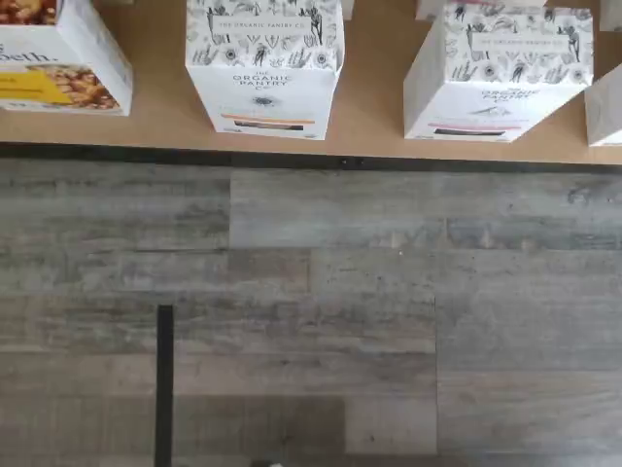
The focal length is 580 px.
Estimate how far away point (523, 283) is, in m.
0.70
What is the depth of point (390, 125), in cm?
64.7
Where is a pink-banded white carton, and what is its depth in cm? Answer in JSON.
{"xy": [501, 73], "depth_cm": 47.1}
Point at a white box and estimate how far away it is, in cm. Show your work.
Location: (264, 68)
Opposite edges: (188, 70), (340, 70)
Apparent size = 340 - 188 = 152 px
Real size ≈ 12.1 cm
Distance = focal length · real size / apparent size = 580 · 12.1 / 152 = 46.2 cm
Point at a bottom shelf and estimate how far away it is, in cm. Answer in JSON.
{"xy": [369, 131], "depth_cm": 64.6}
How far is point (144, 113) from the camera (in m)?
0.64
